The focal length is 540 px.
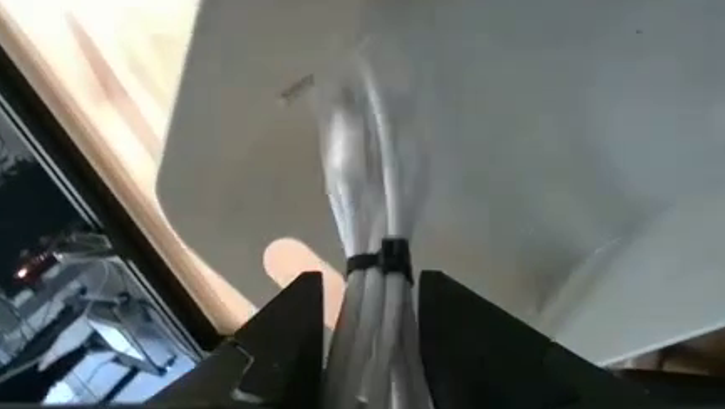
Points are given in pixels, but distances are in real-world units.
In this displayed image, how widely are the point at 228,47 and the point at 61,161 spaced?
0.933 ft

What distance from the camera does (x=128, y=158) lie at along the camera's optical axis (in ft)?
1.09

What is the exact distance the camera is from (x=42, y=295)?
8.390ft

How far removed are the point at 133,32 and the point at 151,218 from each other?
0.488ft

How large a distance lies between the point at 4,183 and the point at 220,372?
2756mm

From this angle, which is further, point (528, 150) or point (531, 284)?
point (531, 284)

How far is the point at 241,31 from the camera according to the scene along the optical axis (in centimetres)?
13.4

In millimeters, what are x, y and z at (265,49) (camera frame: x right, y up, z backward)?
(-27, 42, -147)

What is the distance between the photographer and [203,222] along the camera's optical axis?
180 mm

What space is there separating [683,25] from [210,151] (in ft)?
0.45

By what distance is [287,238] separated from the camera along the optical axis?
19.8 cm

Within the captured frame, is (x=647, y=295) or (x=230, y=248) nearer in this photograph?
(x=647, y=295)

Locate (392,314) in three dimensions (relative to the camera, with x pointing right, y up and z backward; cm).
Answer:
(0.5, -1.9, -9.5)

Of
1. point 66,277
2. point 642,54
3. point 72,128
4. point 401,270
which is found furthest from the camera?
point 66,277

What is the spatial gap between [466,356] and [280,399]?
3.0 cm

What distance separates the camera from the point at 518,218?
0.676 feet

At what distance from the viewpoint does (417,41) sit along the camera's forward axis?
0.18 metres

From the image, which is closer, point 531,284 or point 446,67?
point 446,67

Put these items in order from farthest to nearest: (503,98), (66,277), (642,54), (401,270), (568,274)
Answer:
(66,277), (568,274), (503,98), (642,54), (401,270)

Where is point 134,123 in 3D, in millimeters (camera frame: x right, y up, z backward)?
(-132, 47, -306)

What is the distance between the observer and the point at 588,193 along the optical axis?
186 mm

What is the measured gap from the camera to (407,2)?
0.17 meters

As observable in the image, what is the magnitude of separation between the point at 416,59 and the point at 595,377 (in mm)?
136
